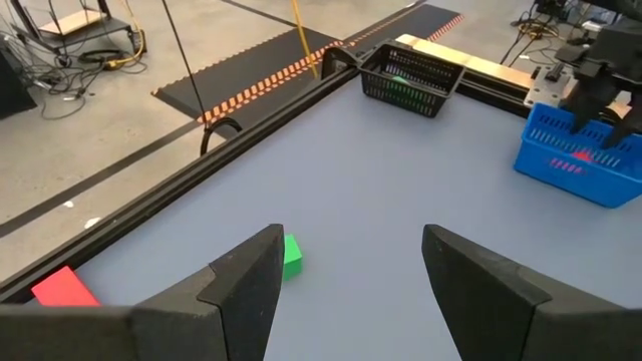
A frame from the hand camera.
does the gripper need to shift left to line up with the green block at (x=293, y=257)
Yes.
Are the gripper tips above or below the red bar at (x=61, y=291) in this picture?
The gripper tips appear above the red bar at (x=61, y=291) in the picture.
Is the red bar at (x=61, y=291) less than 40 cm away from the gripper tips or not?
Yes.
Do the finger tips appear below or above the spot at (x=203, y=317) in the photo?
In the photo, the finger tips are above the spot at (x=203, y=317).
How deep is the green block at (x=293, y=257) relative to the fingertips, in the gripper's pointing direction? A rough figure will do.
Close to 17 cm.
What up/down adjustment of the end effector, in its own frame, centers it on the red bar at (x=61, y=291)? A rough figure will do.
Move 13 cm down.
